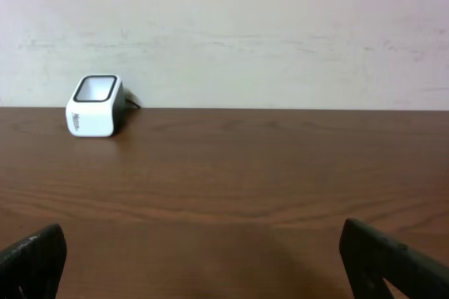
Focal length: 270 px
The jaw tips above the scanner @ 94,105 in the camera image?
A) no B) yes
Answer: A
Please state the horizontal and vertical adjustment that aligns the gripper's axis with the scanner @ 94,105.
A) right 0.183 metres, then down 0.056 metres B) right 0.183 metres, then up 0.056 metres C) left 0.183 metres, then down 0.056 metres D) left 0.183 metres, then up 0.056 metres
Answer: C
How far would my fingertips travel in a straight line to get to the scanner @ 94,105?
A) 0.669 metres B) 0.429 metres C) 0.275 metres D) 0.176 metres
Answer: B
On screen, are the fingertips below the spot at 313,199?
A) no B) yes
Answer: B
